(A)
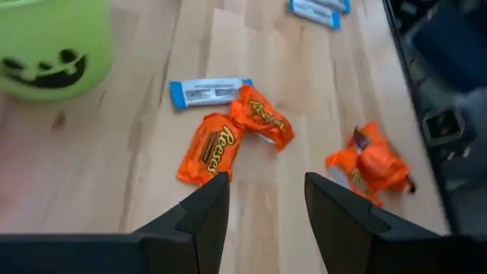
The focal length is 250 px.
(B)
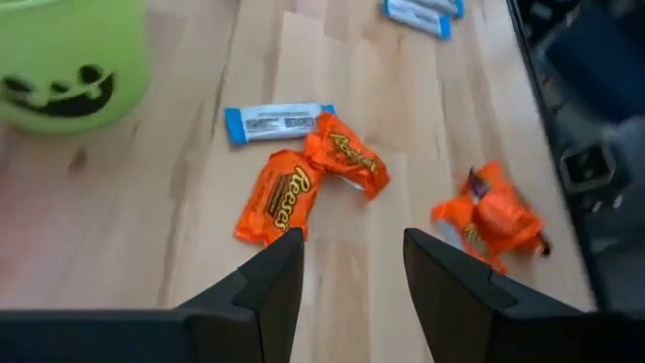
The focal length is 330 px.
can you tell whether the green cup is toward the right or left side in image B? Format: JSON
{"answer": "left"}
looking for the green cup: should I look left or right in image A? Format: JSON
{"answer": "left"}
